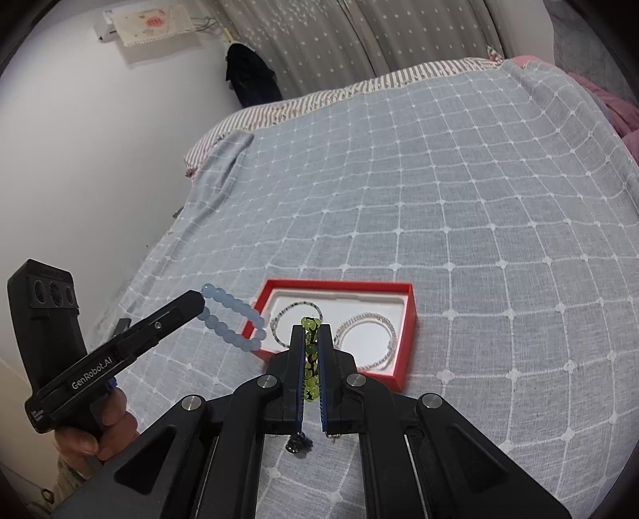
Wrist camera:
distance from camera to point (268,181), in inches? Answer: 29.3 inches from the camera.
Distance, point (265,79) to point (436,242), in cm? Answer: Straight line: 273.2 centimetres.
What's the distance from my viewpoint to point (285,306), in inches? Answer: 11.7 inches or so.
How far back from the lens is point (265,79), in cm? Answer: Around 202.6 centimetres.
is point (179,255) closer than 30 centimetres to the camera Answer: No.
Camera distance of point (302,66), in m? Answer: I'd estimate 1.840 metres.
